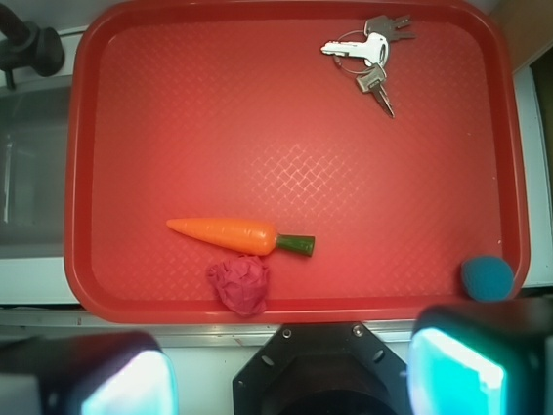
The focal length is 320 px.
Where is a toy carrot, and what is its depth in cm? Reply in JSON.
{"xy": [237, 235], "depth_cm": 26.4}
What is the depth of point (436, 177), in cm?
29.3
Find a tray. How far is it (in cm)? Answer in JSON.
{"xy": [292, 117], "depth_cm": 29.3}
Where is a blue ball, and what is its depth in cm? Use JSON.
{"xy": [486, 276], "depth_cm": 26.1}
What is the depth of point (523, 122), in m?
0.304
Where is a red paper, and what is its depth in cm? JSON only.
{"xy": [237, 282], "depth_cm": 24.5}
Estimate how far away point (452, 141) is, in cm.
29.6
